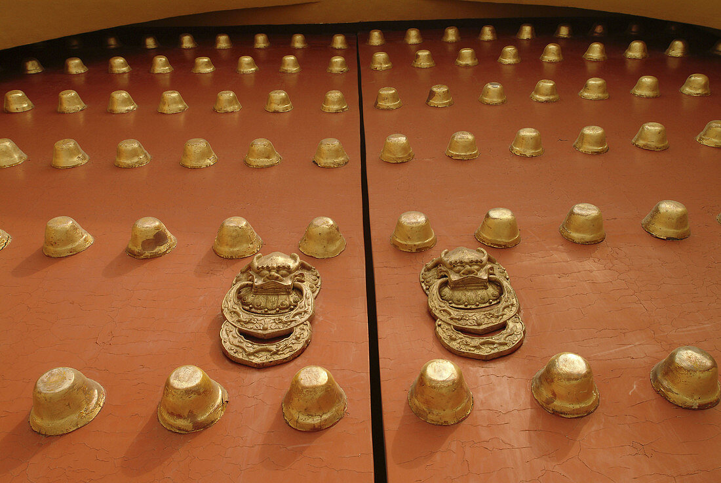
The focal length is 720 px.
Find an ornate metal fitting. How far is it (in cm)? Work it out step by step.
Location: (269, 310)
Opposite edges: (245, 364), (295, 254)
Size in pixels = √((295 − 245)² + (364 − 254)²) = 121 px
Actual size ≈ 29.0 cm
Depth = focal length × actual size ÷ size in pixels = 720 × 29.0 ÷ 121 = 172.6 cm
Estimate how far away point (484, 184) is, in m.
2.341
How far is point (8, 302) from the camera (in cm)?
185.5
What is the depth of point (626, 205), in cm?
218.8
